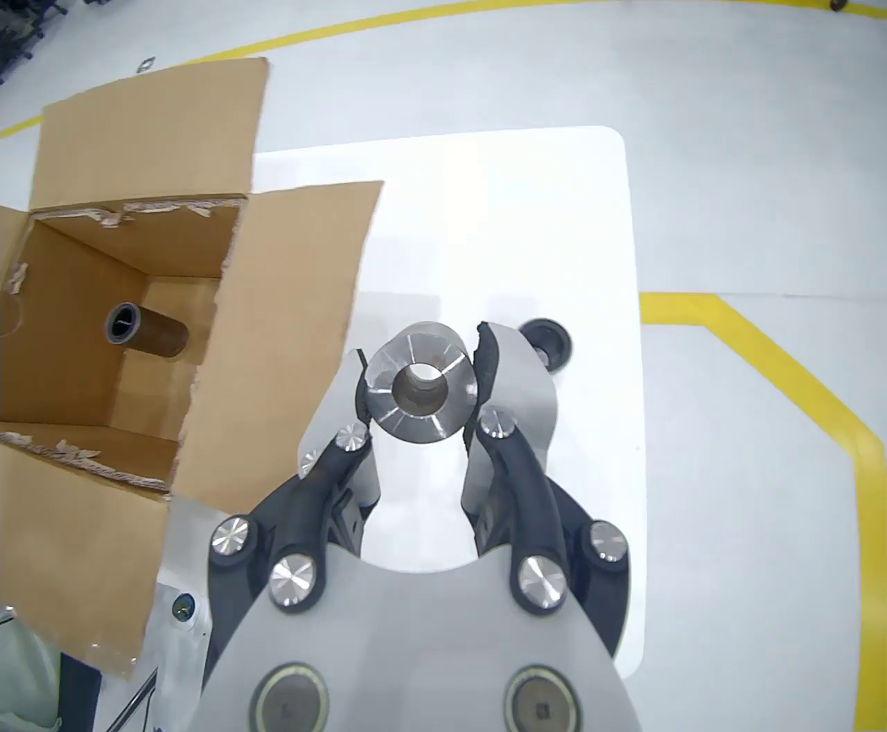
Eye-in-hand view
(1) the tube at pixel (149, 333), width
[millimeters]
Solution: 50 mm
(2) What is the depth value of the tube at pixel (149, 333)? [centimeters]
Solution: 37.3 cm
